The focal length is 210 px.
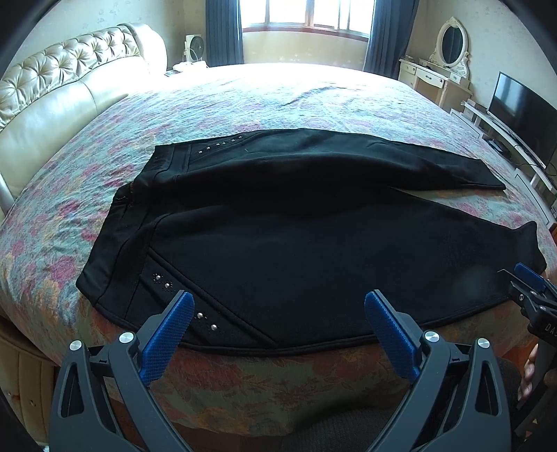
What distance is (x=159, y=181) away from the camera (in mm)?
277

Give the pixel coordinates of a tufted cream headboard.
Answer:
(62,90)

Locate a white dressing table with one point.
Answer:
(434, 77)

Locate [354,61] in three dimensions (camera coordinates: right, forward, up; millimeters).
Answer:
(1059, 2130, 2401)

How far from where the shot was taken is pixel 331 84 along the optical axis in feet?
2.345

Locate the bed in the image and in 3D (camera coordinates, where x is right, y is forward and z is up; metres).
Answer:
(278,97), at (-0.001, 0.543, 0.401)

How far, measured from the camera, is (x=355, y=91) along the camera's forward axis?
0.672 meters

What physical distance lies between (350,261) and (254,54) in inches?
123.44

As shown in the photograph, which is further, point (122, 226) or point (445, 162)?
point (445, 162)

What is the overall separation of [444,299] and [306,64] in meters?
1.523

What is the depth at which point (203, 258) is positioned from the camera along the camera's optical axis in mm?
211

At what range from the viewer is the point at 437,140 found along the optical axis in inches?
17.76

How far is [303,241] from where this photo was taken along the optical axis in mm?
231

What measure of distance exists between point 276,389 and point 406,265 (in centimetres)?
18.9

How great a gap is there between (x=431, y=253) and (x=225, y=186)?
0.290 m

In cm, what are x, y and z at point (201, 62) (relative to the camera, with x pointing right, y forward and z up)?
(-74.1, 146.3, 164.2)

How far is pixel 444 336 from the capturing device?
15.7 cm

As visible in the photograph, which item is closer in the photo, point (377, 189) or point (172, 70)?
point (377, 189)

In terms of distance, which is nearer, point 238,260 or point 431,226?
point 238,260

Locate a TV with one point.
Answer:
(522, 111)

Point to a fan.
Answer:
(193, 46)

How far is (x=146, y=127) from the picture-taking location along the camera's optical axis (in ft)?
1.470
